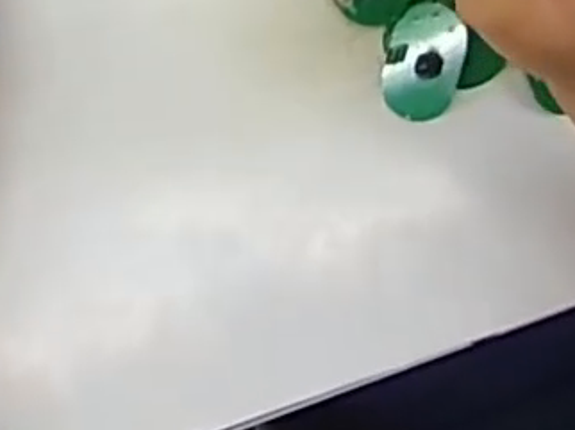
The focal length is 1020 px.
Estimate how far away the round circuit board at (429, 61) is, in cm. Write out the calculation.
Edges: (424, 3), (424, 121)
Actual span ≈ 5.3 cm
Apparent span = 121 - 3 = 118 px
Distance = focal length × actual span / apparent span = 1020 × 5.3 / 118 = 45.8 cm
